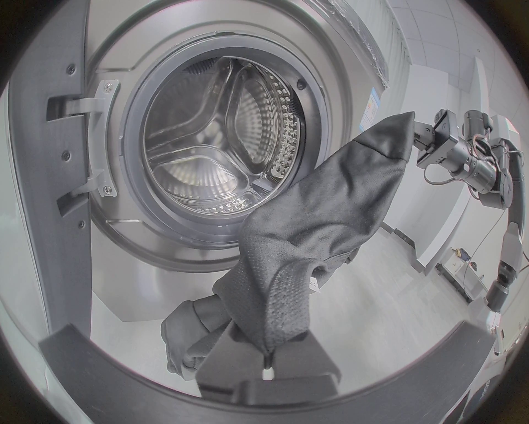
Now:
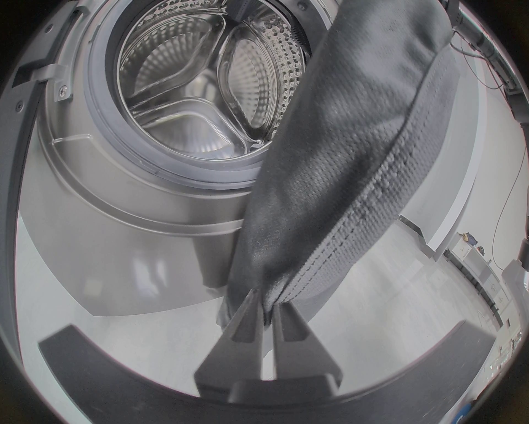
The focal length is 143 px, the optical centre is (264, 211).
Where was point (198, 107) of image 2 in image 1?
[208, 151]
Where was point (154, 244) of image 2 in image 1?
[186, 277]
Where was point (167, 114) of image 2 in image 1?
[181, 156]
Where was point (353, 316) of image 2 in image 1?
[331, 326]
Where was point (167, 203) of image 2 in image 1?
[197, 256]
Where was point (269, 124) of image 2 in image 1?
[269, 161]
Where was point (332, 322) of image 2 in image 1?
[312, 329]
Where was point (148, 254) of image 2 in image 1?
[180, 282]
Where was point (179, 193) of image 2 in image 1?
[205, 250]
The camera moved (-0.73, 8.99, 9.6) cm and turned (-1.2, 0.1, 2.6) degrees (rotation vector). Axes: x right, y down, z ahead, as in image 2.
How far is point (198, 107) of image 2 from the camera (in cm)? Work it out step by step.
Match in image 1: (208, 151)
Lens distortion: too large to triangulate
Depth: about 31.9 cm
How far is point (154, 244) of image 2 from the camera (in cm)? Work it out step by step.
Match in image 1: (186, 277)
Lens distortion: too large to triangulate
Depth: about 15.7 cm
